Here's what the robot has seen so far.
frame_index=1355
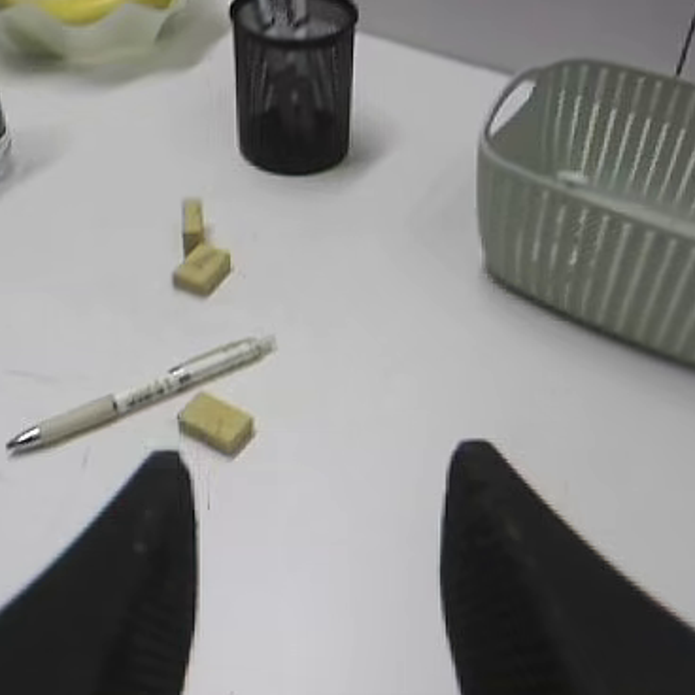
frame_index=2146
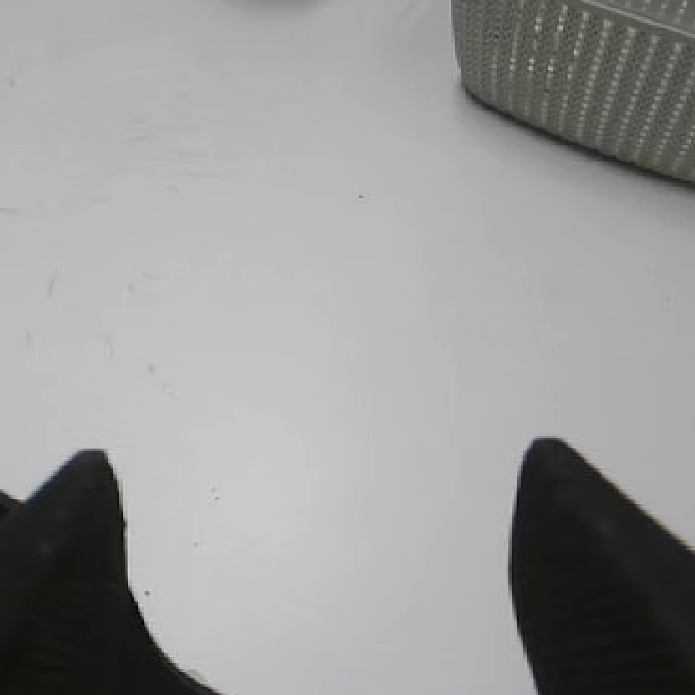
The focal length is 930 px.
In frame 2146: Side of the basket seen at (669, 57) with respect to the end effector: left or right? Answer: right
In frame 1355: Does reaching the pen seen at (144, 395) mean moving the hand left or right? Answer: left
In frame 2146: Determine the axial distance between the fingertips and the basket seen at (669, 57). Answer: 335 mm
